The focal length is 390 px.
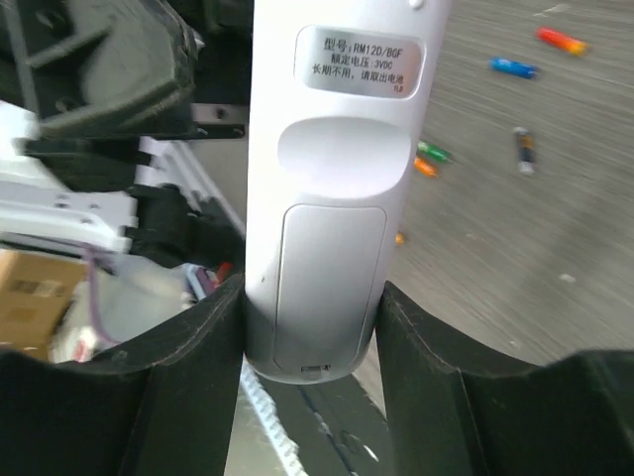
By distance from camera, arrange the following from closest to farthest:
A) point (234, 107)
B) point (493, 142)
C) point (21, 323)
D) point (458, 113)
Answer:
point (234, 107) < point (493, 142) < point (458, 113) < point (21, 323)

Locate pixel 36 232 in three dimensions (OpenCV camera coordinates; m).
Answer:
(-0.293, -0.005, 0.398)

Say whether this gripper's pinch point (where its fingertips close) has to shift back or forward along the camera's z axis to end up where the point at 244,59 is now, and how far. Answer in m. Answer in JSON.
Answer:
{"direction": "forward", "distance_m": 0.056}

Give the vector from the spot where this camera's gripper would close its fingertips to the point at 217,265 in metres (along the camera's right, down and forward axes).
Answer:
(-0.134, 0.019, 0.375)

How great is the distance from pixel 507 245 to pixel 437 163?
105 mm

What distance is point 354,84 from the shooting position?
8.7 centimetres

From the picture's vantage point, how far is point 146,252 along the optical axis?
44.0cm

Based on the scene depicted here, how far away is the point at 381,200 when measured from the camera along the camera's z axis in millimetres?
102

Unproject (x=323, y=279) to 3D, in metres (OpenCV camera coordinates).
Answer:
(0.001, 0.012, 0.110)

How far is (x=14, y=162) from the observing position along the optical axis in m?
0.273

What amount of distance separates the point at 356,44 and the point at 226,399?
0.093 m

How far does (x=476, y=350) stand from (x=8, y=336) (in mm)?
1035

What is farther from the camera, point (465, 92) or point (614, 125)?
point (465, 92)

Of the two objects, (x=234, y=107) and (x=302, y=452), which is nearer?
(x=234, y=107)

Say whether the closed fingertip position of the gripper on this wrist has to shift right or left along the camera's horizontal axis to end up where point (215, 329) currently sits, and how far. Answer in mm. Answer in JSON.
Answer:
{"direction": "left", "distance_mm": 22}

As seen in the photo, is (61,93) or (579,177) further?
(579,177)

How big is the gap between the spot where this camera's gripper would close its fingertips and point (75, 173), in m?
0.222

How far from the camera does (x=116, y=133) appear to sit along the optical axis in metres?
0.147

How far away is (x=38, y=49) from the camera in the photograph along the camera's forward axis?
131 mm

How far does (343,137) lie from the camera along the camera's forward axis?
0.093m

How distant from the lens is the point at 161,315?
0.622 m

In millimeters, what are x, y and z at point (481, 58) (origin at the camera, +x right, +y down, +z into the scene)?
(157, -173, 370)

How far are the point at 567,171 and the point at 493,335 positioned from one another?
0.463 feet

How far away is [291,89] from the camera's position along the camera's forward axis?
0.287 ft

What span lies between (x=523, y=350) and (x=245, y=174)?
424mm

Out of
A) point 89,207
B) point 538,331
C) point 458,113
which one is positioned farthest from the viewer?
point 89,207

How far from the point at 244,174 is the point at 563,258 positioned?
42.3 cm
